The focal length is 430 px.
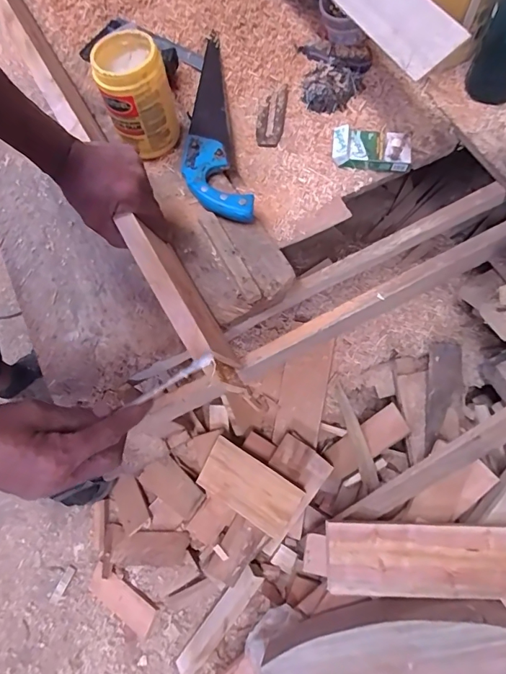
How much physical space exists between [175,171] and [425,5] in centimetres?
37.9

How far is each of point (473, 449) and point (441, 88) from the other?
1.909 ft

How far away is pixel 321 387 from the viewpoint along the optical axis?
3.210ft

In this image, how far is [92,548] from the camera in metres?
1.14

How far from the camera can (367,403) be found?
3.444 ft

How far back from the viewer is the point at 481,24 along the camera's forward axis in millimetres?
650

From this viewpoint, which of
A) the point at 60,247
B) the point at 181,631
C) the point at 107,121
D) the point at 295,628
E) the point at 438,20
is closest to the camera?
the point at 438,20

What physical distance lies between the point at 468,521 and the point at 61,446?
2.595ft

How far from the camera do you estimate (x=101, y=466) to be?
15.38 inches

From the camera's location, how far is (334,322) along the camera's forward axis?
614mm

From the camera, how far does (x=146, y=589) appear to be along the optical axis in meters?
1.05

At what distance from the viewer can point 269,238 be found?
0.62 meters

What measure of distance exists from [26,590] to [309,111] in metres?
1.31

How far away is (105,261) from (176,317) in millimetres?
220

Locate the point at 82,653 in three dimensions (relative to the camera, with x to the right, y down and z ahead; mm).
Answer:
(-421, 778, 1051)

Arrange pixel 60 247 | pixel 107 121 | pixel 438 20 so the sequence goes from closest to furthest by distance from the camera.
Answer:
pixel 438 20 → pixel 60 247 → pixel 107 121

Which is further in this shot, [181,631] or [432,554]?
[181,631]

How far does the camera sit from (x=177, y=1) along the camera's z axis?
0.81 m

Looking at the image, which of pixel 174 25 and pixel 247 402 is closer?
pixel 174 25

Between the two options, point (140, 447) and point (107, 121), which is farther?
point (140, 447)

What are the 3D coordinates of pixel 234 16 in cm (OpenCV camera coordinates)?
(-3.5, -59.3, 77.9)

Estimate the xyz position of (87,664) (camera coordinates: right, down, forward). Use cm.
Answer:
(-40.4, 79.8, 104.0)

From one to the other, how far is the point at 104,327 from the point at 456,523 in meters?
0.74
